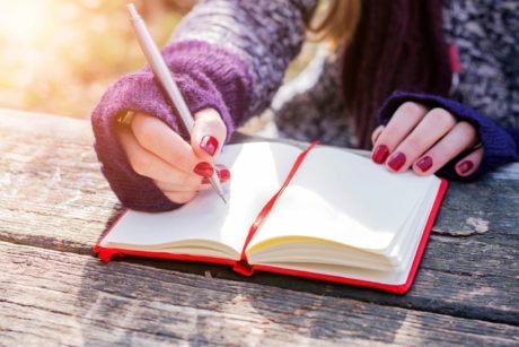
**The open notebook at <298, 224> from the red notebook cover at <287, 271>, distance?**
28 millimetres.

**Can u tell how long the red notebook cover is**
192 millimetres.

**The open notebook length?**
198 millimetres.

